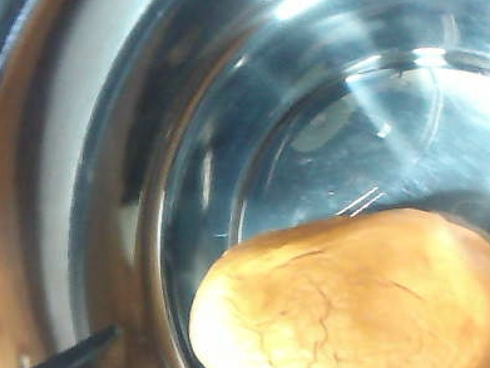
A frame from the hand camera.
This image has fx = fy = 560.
fingers to the potato @ (356, 310) forward along the approach axis	0.8 cm
the potato @ (356, 310) lateral displacement from the fingertips	0.5 cm right
